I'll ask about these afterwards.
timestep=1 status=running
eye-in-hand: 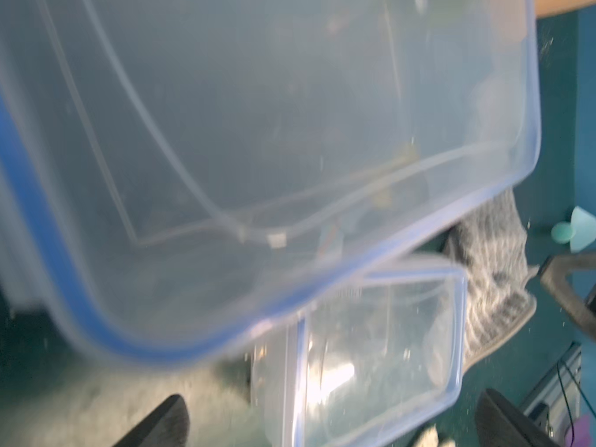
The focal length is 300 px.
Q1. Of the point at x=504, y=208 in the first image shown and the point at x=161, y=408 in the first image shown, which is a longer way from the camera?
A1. The point at x=504, y=208 in the first image shown

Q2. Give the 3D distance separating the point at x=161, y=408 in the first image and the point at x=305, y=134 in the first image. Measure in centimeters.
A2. About 13.9 centimetres

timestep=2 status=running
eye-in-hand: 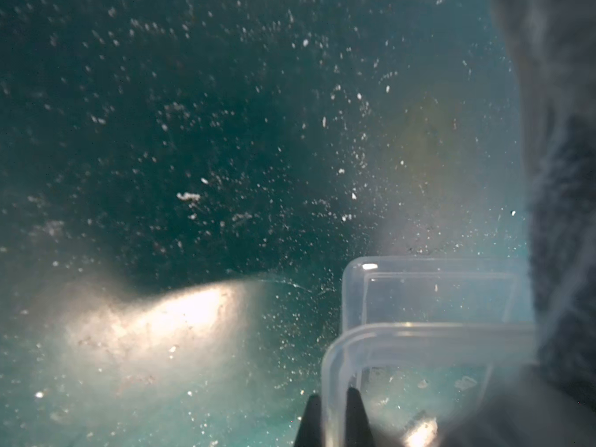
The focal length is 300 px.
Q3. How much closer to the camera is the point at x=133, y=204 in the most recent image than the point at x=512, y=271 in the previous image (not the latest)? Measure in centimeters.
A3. 22.3 centimetres

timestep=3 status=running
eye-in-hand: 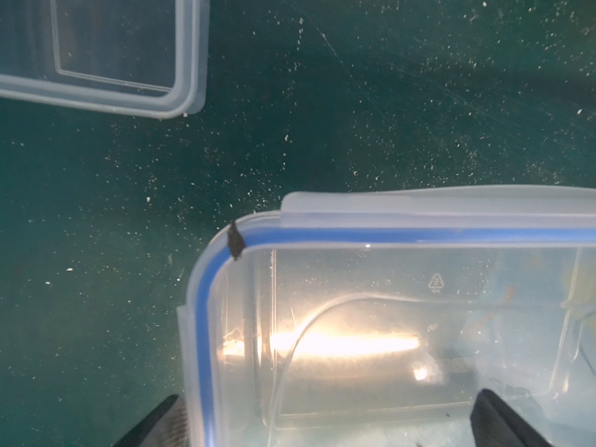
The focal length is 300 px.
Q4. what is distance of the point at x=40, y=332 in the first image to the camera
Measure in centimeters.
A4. About 12.2 centimetres

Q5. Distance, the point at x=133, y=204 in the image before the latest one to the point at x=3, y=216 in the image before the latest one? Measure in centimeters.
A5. About 3.1 centimetres

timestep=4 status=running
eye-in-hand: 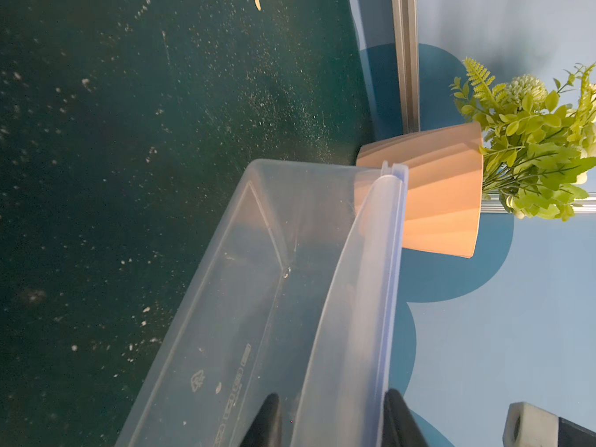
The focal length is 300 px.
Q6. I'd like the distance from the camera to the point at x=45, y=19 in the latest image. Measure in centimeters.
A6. About 10.6 centimetres

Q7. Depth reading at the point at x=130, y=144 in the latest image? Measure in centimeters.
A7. About 13.2 centimetres

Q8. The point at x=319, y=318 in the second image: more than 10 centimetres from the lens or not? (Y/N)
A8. Y

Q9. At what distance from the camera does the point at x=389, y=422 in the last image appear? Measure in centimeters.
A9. About 7.7 centimetres

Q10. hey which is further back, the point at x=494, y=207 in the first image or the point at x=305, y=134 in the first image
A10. The point at x=494, y=207 in the first image

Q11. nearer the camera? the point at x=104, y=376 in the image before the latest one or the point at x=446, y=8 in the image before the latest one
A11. The point at x=446, y=8 in the image before the latest one

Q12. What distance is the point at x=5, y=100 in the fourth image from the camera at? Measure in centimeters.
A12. About 9.8 centimetres

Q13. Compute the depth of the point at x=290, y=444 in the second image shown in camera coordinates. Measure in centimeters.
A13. About 16.8 centimetres

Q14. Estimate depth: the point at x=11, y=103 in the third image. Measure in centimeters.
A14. About 14.9 centimetres

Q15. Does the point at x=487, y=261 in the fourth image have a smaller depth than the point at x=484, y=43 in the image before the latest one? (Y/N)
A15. N

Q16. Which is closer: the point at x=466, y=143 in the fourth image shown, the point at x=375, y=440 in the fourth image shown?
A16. The point at x=375, y=440 in the fourth image shown

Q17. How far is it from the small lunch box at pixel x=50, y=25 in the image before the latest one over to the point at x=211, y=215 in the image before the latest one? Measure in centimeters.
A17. About 10.1 centimetres

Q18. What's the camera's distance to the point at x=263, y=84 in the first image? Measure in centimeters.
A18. About 16.2 centimetres

